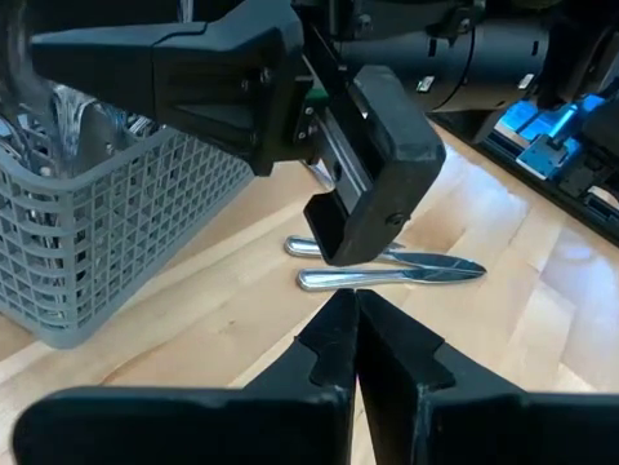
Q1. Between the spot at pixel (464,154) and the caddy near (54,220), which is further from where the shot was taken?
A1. That would be the spot at pixel (464,154).

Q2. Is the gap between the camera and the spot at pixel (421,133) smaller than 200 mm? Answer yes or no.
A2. Yes

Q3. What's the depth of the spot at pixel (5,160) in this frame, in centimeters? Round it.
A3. I'd estimate 15 cm.

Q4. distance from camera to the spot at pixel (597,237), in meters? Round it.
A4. Looks like 0.59 m.

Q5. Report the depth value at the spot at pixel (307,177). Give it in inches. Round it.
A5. Somewhere near 18 in.

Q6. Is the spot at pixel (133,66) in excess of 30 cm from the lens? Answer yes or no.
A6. No

